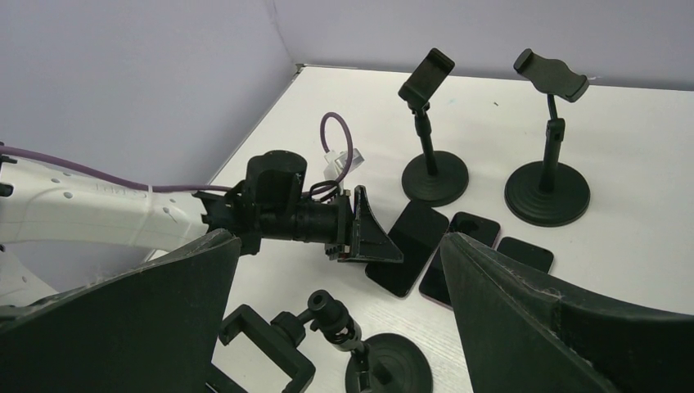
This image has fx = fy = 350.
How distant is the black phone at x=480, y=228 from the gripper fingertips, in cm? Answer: 42.6
